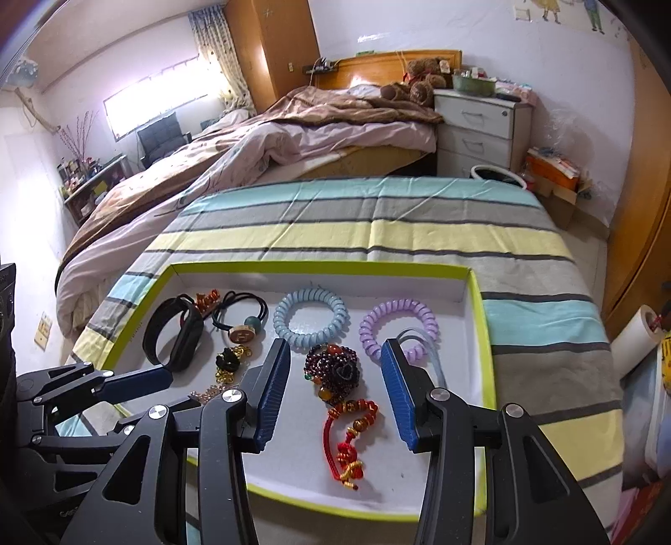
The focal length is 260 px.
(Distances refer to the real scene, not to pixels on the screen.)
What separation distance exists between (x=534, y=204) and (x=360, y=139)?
77.6 centimetres

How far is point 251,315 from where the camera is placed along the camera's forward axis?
206 millimetres

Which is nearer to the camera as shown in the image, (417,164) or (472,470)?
(472,470)

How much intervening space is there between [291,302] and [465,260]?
0.156m

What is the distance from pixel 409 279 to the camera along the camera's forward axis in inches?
7.04

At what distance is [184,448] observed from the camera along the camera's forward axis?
0.062 metres

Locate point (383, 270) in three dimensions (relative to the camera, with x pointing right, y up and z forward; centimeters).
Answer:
(3.5, 0.8, 18.1)

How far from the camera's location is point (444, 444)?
55 mm

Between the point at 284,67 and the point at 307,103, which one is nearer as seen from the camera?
the point at 307,103

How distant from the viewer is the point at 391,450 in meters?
0.119

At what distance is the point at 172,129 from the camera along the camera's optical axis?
6.222 ft

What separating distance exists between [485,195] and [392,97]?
1.162 meters

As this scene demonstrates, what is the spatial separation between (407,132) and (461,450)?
1.132 meters

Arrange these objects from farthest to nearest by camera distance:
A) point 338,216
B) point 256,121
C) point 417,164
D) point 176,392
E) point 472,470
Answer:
point 256,121
point 417,164
point 338,216
point 176,392
point 472,470

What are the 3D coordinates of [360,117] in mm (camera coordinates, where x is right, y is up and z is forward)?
(114, 707, 945)

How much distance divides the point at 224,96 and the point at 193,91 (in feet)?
1.234

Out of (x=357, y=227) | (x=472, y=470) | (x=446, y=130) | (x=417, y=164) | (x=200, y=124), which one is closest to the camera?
(x=472, y=470)

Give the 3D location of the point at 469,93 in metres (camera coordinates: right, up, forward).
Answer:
(0.591, 0.817, 0.783)

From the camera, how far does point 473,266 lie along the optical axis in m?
0.204

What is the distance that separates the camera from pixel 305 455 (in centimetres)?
12.4

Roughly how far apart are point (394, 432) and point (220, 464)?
0.354 ft

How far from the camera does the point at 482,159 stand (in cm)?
93.9
